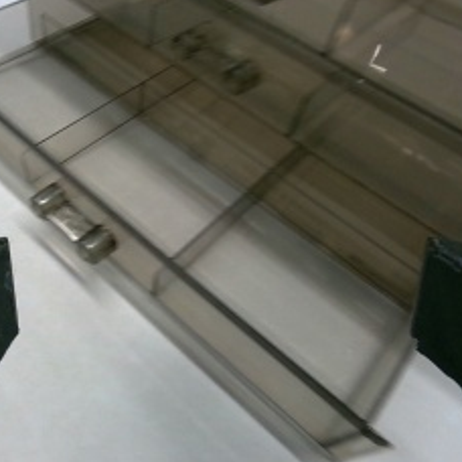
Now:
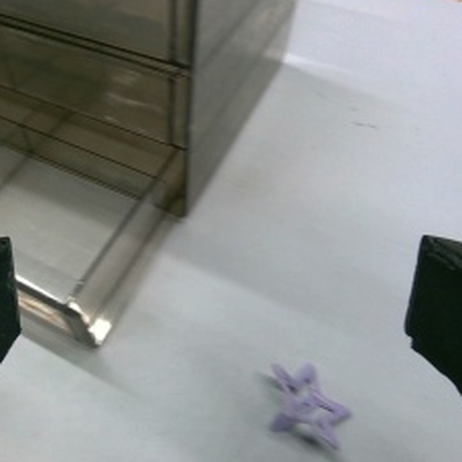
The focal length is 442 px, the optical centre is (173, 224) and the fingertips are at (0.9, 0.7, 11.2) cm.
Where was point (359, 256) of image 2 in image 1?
out of view
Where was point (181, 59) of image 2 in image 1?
out of view
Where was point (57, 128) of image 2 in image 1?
[298, 180]
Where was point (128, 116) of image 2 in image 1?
[423, 205]
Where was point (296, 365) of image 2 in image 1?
out of view
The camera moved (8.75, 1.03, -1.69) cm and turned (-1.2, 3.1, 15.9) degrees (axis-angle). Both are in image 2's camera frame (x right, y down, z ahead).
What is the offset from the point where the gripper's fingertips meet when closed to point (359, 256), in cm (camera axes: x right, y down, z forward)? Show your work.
Match in image 1: out of view, so can't triangulate
Depth ≈ 17.7 cm
Right of the camera = (x - centre x) * depth / focal length = (359 - 173) * 17.7 / 442 = 7.4 cm
Down from the camera = (y - centre y) * depth / focal length = (256 - 224) * 17.7 / 442 = 1.3 cm
From the fingertips = (right, down, depth) - fingertips = (7.4, 1.3, 17.7) - (0.9, 0.7, 11.2) = (6.5, 0.6, 6.5) cm
Is that point where the fingertips would close? no
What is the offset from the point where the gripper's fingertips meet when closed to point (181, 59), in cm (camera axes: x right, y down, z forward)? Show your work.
Match in image 1: out of view, so can't triangulate
Depth ≈ 13.2 cm
Right of the camera = (x - centre x) * depth / focal length = (181 - 173) * 13.2 / 442 = 0.2 cm
Down from the camera = (y - centre y) * depth / focal length = (59 - 224) * 13.2 / 442 = -4.9 cm
From the fingertips = (right, down, depth) - fingertips = (0.2, -4.9, 13.2) - (0.9, 0.7, 11.2) = (-0.7, -5.6, 2.0) cm
Is that point where the fingertips would close? no
